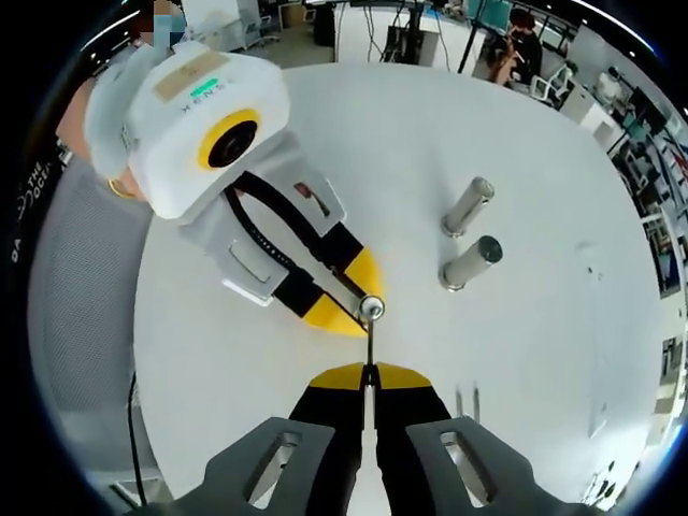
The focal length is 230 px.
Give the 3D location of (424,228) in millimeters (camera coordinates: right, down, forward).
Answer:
(60, -31, 202)

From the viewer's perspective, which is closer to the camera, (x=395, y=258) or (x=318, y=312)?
(x=318, y=312)

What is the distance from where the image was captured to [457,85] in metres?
0.321

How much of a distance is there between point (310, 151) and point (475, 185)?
17.9 cm

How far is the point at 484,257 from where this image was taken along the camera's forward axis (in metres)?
0.126

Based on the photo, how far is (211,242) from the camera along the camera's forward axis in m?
0.100

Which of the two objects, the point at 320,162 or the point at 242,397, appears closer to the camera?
the point at 242,397

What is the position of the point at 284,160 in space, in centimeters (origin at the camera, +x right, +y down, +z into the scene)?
(-4.2, -5.7, 11.4)

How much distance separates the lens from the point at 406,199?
212 mm

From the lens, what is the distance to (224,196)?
0.328 feet

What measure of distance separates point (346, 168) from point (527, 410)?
31.6cm

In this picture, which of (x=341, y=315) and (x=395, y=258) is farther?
(x=395, y=258)

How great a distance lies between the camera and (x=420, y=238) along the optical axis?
0.198 metres

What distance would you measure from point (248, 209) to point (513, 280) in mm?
272

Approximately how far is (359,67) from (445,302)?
0.447 meters

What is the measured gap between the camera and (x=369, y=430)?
5.57 inches

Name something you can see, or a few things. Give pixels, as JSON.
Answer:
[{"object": "cotter pin", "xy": [368, 346]}]

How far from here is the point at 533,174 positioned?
0.798 ft
